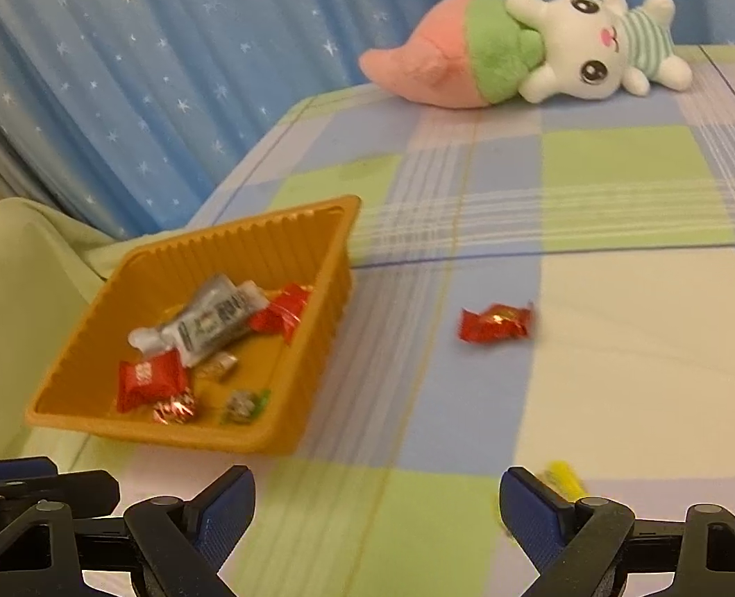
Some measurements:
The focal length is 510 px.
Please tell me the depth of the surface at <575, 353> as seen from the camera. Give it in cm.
I'd estimate 29.6 centimeters.
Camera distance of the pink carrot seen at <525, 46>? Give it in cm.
The camera is 47.9 centimeters from the pink carrot seen at <525, 46>.
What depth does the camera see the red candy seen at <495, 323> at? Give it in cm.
I'd estimate 31.3 centimeters.
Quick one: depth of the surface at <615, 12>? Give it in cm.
The camera is 44.6 centimeters from the surface at <615, 12>.
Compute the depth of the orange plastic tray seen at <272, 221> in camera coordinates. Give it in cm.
I'd estimate 42.1 centimeters.
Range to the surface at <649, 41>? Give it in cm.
Looks like 44.6 centimeters.
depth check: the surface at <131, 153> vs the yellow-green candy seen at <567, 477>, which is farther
It's the surface at <131, 153>.
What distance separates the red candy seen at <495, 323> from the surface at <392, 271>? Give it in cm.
~12.4 centimeters
